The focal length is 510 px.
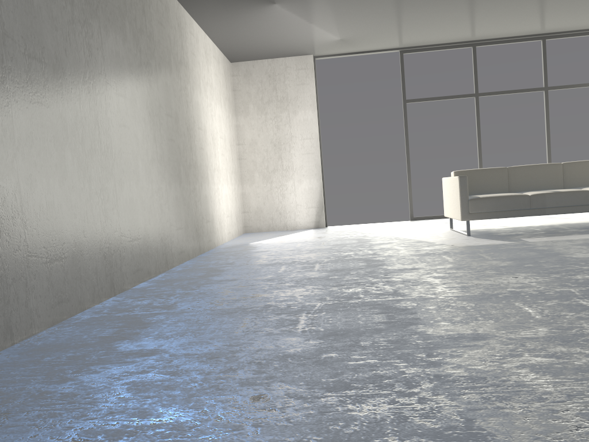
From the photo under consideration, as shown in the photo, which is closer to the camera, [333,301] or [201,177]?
[333,301]

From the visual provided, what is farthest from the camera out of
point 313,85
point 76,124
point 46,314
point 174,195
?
point 313,85

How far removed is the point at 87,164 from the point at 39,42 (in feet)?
2.29

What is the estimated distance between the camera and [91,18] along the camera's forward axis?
3118mm

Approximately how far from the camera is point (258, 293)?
114 inches

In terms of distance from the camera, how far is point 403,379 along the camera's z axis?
1.47 metres

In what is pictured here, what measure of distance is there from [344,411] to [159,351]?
0.90m

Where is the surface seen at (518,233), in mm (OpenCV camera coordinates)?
(2130, 123, 4849)

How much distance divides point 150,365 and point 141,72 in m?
2.76

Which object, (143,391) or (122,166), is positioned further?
(122,166)

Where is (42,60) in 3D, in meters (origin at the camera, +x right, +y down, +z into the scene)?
(-1.26, -0.81, 2.56)

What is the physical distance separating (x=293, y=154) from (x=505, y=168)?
9.95 ft

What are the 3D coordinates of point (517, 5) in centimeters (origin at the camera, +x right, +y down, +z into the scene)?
(257, -248, 587)

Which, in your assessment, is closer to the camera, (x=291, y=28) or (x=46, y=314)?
(x=46, y=314)

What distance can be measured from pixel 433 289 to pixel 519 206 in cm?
270

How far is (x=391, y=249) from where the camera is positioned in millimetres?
4413

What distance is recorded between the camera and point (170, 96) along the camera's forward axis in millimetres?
4544

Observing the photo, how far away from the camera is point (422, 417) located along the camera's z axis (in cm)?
122

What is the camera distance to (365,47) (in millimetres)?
7161

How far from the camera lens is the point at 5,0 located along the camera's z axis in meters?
2.29

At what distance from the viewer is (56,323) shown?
2516 mm

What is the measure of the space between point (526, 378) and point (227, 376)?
877mm

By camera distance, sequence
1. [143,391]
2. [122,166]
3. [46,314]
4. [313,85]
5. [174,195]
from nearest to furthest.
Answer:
[143,391]
[46,314]
[122,166]
[174,195]
[313,85]
